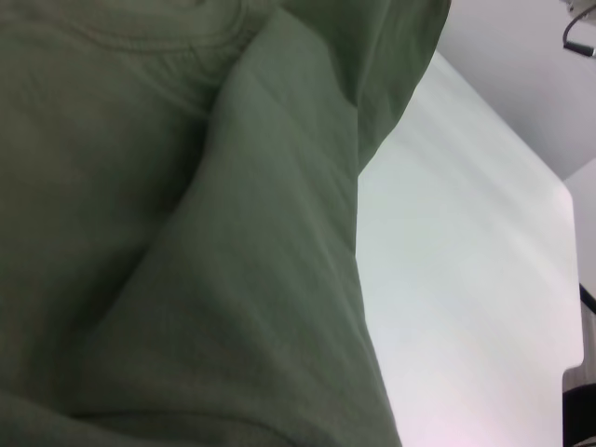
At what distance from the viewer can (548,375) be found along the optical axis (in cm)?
35.8

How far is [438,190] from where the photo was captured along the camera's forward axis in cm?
43.7

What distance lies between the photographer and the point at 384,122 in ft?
1.320

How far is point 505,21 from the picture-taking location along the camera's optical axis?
75.6 cm

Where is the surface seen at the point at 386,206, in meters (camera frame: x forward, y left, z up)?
(0.363, -0.061, 0.014)

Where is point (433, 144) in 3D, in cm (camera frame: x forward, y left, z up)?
(49.9, -12.4, 7.3)

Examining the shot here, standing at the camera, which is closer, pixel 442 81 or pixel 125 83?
pixel 125 83

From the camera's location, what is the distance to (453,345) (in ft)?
1.013

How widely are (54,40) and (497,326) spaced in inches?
11.53

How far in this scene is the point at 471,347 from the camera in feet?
1.047

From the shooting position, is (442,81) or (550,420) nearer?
(550,420)

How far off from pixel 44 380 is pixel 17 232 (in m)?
0.041

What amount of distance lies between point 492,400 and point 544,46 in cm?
60.3

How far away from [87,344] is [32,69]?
0.130 metres

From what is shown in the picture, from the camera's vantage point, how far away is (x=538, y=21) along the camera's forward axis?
74.1 cm

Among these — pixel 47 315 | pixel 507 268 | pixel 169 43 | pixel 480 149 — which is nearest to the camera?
pixel 47 315

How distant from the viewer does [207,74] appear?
1.002 feet

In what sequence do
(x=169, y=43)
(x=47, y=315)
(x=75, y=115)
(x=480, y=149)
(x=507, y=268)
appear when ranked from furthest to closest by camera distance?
(x=480, y=149) > (x=507, y=268) > (x=169, y=43) > (x=75, y=115) > (x=47, y=315)

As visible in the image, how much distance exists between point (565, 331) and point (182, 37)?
13.25 inches

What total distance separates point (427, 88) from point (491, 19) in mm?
236

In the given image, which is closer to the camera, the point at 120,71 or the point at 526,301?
the point at 120,71

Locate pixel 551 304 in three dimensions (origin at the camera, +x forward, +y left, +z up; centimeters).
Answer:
(43.9, -19.9, -6.0)

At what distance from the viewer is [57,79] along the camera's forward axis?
23.4cm
